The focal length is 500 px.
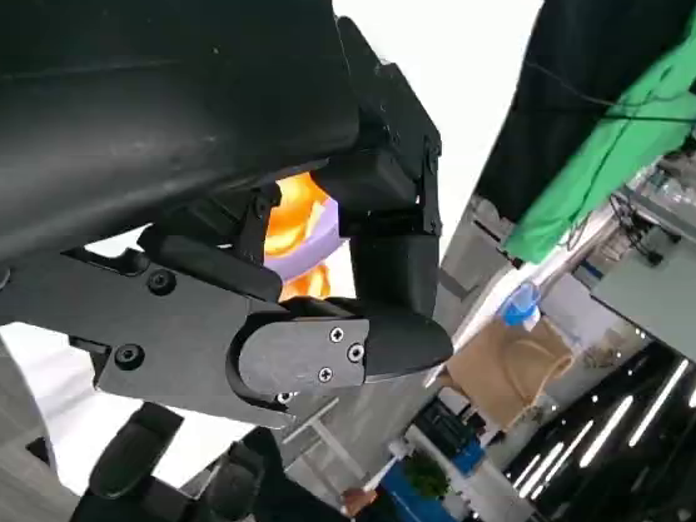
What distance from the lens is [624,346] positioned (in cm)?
578.0

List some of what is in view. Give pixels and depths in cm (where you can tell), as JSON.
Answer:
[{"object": "plate", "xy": [324, 240], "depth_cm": 44.8}, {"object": "bread", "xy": [296, 217]}]

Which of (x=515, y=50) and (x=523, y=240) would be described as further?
(x=523, y=240)

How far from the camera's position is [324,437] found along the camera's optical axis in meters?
3.264

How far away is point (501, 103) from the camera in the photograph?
1.885ft

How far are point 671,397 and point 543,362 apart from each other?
421.6 centimetres

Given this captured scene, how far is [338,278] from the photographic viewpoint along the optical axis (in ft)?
1.889

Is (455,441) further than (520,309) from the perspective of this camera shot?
Yes

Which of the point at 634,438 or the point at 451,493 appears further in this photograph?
the point at 451,493

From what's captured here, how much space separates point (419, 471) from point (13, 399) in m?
4.819

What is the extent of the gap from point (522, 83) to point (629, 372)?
5667 mm

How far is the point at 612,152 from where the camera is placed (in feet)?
2.453

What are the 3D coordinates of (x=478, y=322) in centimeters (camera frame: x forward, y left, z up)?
(123.7, -33.2, -15.6)

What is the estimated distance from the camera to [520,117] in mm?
793

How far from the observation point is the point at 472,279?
1.232 metres

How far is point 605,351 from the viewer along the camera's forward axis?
228.45 inches

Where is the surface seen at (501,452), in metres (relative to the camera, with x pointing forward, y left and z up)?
(5.695, -1.820, -2.283)

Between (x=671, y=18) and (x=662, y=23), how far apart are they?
0.010m
